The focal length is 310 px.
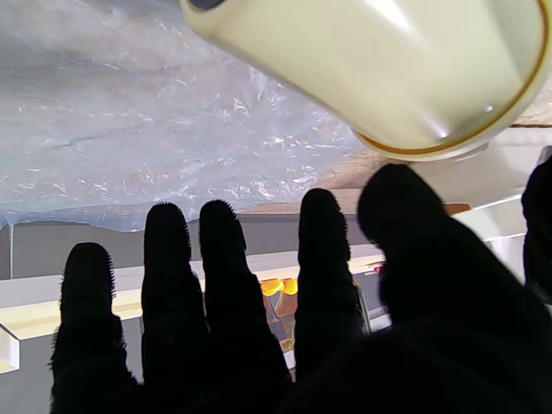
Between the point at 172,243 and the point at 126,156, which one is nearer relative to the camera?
the point at 172,243

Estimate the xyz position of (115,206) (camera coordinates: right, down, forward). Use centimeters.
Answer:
(-20.4, 0.0, 37.7)

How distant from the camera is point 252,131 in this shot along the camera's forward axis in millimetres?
273

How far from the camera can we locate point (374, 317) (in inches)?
32.97

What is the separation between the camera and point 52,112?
0.618 feet

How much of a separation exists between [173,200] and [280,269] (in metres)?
0.317

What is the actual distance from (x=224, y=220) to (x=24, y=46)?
0.135 metres

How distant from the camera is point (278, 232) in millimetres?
692

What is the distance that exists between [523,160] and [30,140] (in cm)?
49.1

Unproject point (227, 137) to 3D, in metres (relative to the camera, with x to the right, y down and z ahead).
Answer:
(-0.043, -0.061, 0.274)

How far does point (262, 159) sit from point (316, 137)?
0.062 meters

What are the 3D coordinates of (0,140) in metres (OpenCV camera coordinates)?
(-0.196, -0.048, 0.200)

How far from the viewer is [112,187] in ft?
1.059

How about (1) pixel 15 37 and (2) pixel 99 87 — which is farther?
(2) pixel 99 87

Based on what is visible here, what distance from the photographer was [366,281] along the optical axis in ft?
2.859

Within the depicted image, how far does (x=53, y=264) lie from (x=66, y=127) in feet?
0.825

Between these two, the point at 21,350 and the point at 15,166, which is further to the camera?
the point at 21,350

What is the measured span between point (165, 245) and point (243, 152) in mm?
219

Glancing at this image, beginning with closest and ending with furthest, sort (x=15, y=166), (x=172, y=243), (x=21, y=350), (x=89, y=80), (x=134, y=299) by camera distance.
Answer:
(x=172, y=243) → (x=89, y=80) → (x=15, y=166) → (x=21, y=350) → (x=134, y=299)

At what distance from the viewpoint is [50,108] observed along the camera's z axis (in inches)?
7.26

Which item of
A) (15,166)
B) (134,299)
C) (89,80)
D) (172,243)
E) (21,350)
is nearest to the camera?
(172,243)

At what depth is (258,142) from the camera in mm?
298

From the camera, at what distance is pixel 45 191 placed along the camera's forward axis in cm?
29.4
